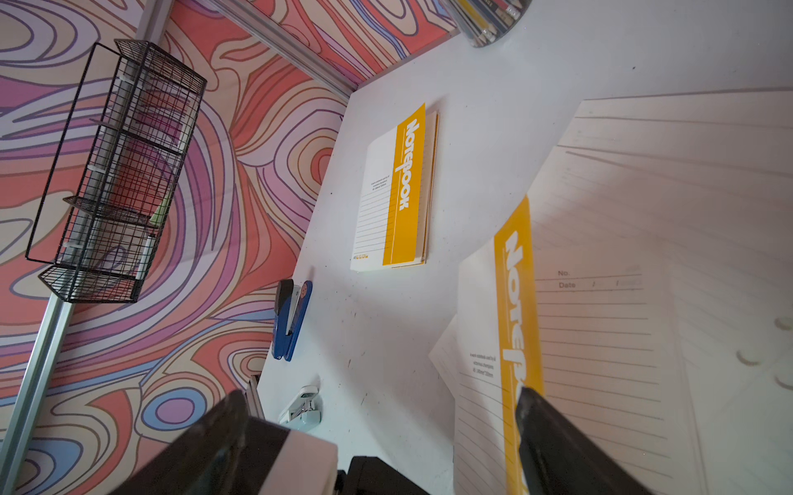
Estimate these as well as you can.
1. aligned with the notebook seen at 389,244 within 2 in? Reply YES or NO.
NO
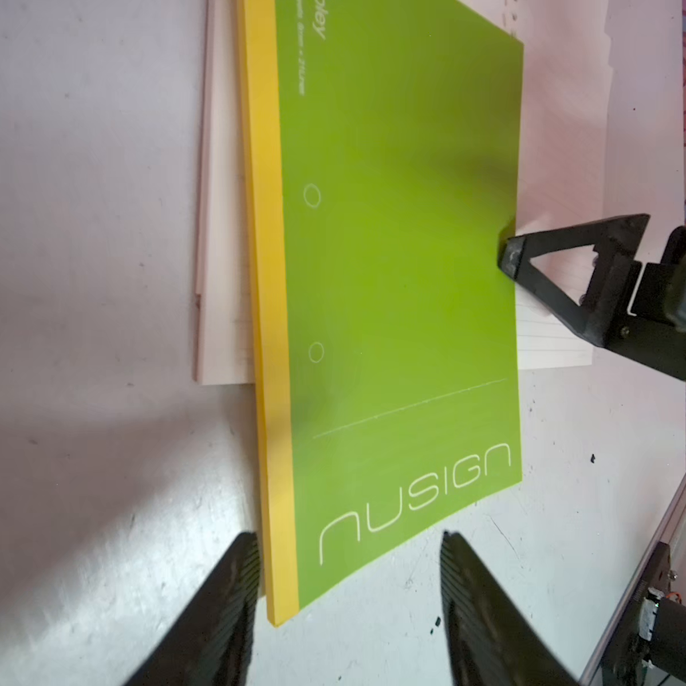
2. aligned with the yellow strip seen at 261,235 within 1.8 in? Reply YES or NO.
NO
